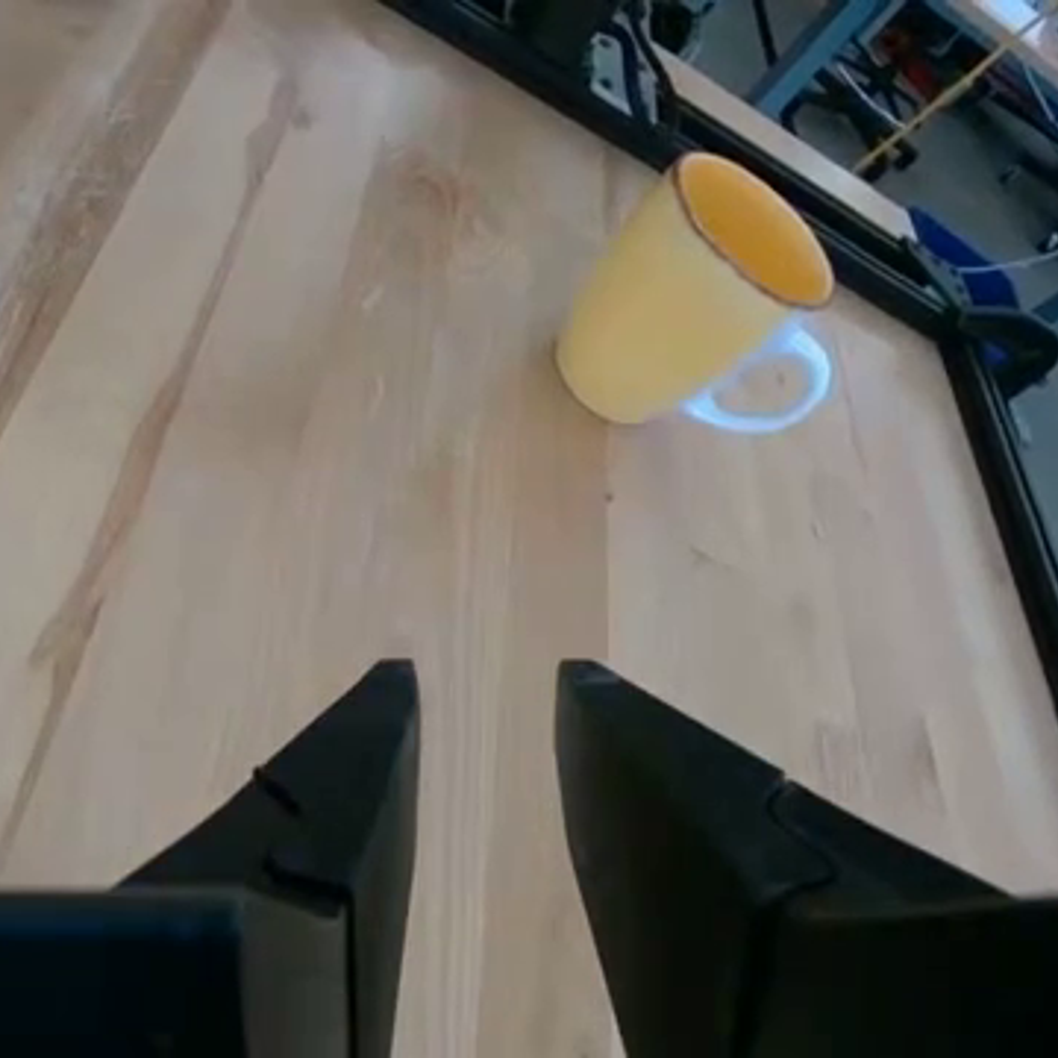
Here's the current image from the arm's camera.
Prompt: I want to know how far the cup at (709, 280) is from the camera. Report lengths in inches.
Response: About 14.7 in.

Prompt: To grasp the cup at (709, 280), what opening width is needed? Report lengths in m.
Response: About 0.113 m.

